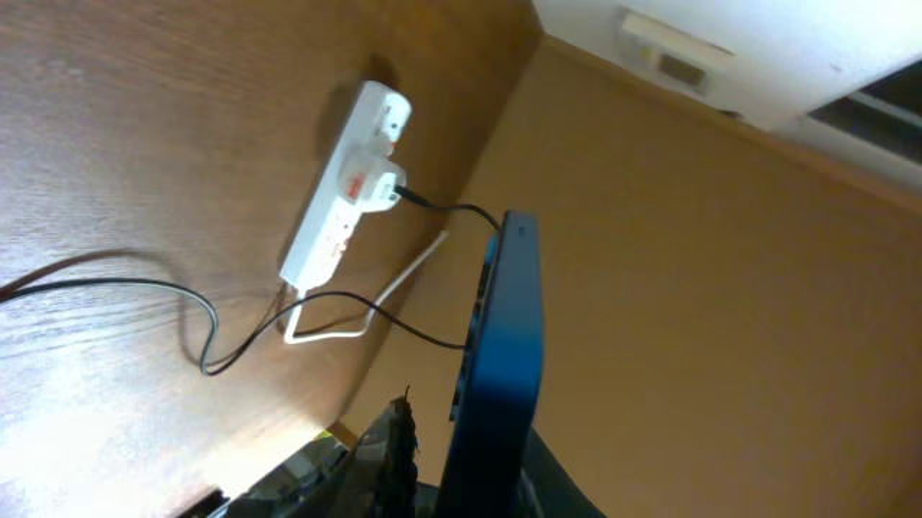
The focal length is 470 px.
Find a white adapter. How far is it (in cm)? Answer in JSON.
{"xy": [360, 179], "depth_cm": 39.7}
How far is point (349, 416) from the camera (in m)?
0.93
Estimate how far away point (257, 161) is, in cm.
34.5
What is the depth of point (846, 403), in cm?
62.9
